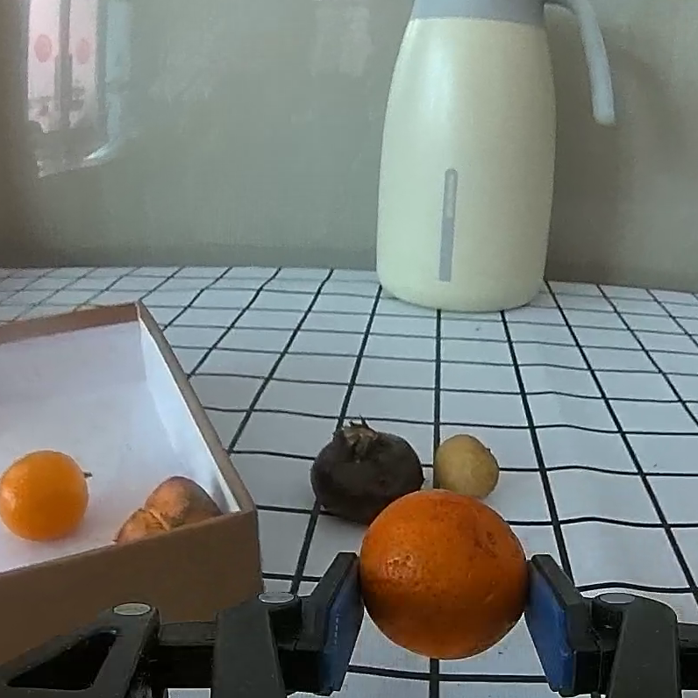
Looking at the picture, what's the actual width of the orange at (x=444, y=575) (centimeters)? Probably around 3.5 cm.
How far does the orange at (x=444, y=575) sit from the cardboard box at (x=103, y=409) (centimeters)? About 25.2 cm.
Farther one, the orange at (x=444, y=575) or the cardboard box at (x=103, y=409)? The cardboard box is more distant.
